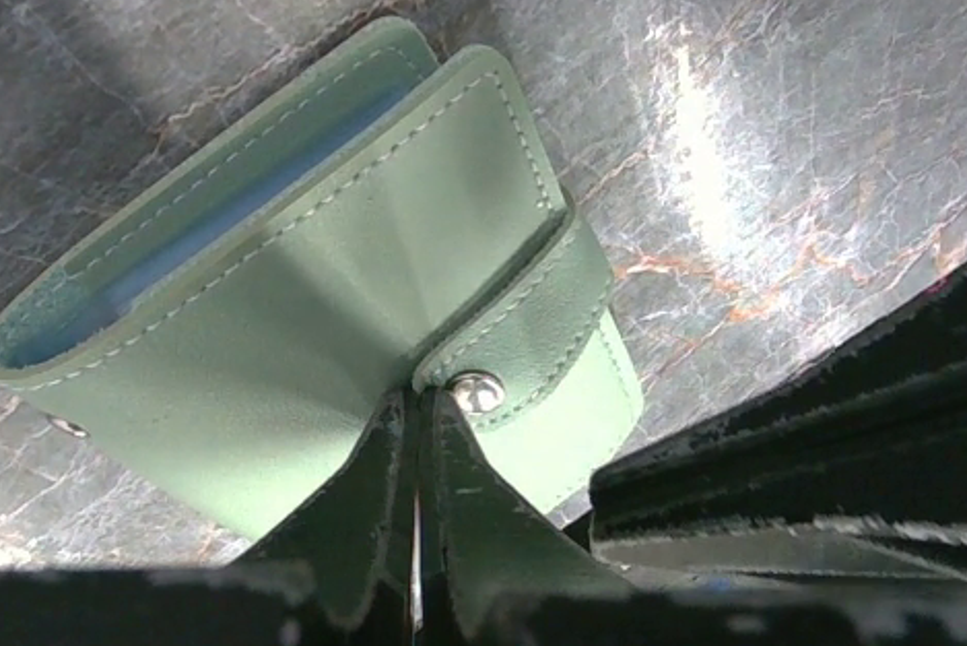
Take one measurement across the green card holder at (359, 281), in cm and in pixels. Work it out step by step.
True size ≈ 7.6 cm
Opposite edges: (166, 488), (559, 191)
Size in pixels = √((559 − 166)² + (488 − 191)²) = 493 px
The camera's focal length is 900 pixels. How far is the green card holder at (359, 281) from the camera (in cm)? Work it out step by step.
Depth = focal length × true size ÷ size in pixels = 900 × 7.6 ÷ 493 = 13.9 cm
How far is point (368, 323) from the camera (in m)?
0.132
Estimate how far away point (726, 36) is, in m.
0.152
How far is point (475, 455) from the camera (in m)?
0.113
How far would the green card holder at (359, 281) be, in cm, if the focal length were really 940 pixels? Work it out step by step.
Depth = focal length × true size ÷ size in pixels = 940 × 7.6 ÷ 493 = 14.5 cm
